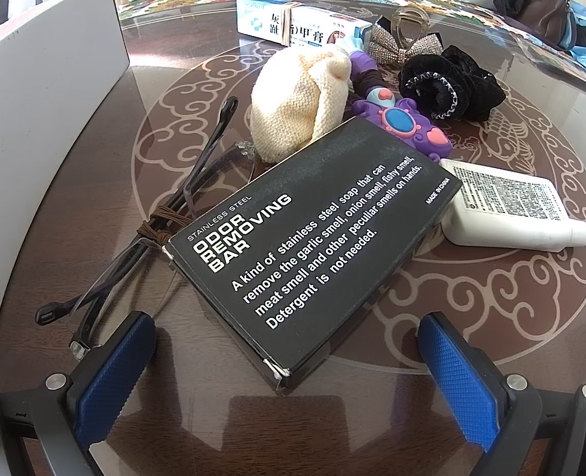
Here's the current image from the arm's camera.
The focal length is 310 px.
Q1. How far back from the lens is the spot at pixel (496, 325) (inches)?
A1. 4.5 in.

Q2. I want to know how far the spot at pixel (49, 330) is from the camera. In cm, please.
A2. 10.7 cm.

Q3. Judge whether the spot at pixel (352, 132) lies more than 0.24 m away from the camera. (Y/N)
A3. N.

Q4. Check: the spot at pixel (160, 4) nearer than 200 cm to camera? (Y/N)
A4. Y.

